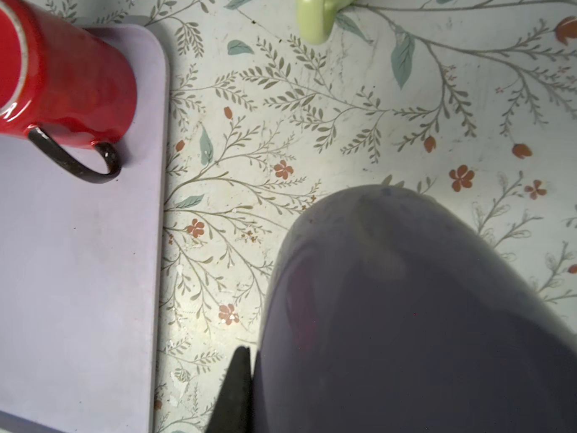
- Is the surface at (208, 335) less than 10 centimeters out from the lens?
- No
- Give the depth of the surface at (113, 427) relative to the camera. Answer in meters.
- 0.274 meters from the camera.
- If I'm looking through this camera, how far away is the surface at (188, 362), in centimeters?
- 25.7 centimeters, roughly.
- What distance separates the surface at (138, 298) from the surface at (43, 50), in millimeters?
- Roughly 193 millimeters in a straight line.
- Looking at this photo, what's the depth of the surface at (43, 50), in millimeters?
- Close to 152 millimeters.
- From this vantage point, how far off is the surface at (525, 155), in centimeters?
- Its depth is about 20.4 centimeters.
